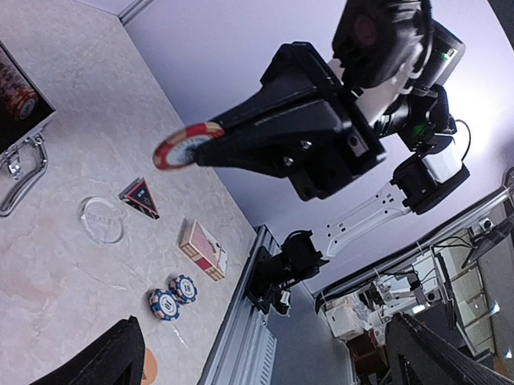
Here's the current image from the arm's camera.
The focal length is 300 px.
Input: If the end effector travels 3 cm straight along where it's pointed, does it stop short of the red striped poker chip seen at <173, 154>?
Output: Yep
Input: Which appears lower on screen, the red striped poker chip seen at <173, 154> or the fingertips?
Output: The fingertips
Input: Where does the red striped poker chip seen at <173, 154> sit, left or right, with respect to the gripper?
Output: left
